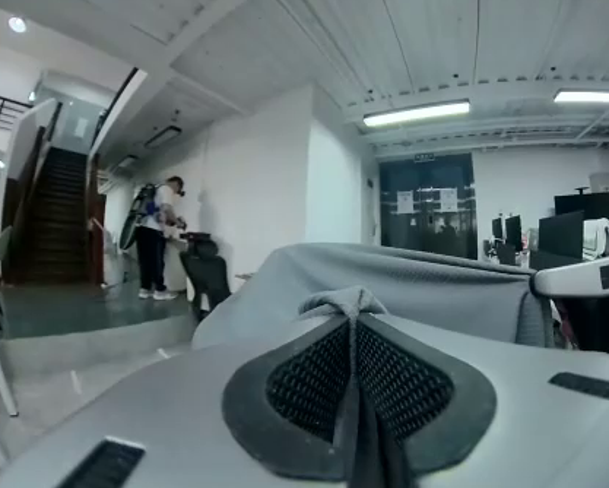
farther from camera: point <469, 88> or point <251, 94>?
point <251, 94>
Need depth of point <339, 237> from the camera. Answer in meters. Leave out the unit.
2.81
Length of the straight line joining point <251, 94> and point <339, 237>? Answer in meters. Leave out the unit.
2.22
how far point <263, 66> from point <173, 291>
Answer in meters. Leave out the unit.
3.08
Of point <479, 22> and point <263, 66>, which lies nearer to the camera?
point <479, 22>
Camera distance of point <173, 291>? Answer in meters. Leave out the unit.
3.02
Along the viewing direction, how far away is point <317, 108>? Answer in meters. Leave out the unit.
2.26
How far does point <317, 108> sit from point <479, 22>? Answer in meters. Leave out the unit.
1.89
